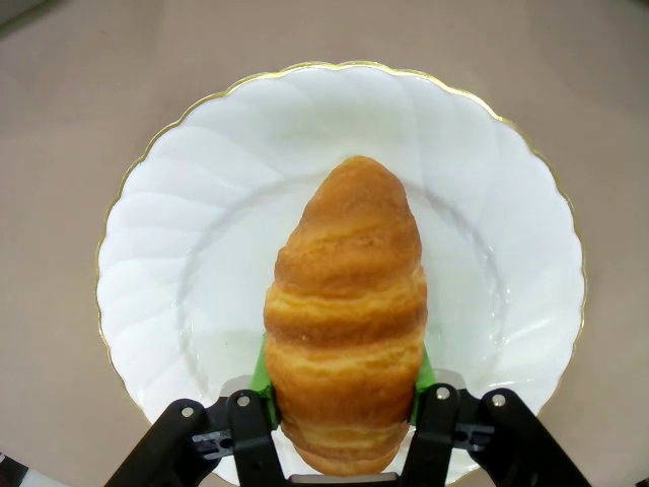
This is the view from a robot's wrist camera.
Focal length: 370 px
Query: From the white plate near (184, 203), how far is the bread near (345, 294)?
A. 7.2cm
B. 3.4cm
Result: A. 7.2cm
Query: What's the camera depth reading for the bread near (345, 294)?
A. 10.5cm
B. 4.9cm
Result: A. 10.5cm
Query: Guess how far the white plate near (184, 203) is from the lens.
A. 8.3cm
B. 13.1cm
C. 20.8cm
D. 5.2cm
Result: B. 13.1cm
Query: Figure out whether pixel (504, 56) or pixel (235, 342) is nearer the camera.
A. pixel (235, 342)
B. pixel (504, 56)
Result: B. pixel (504, 56)
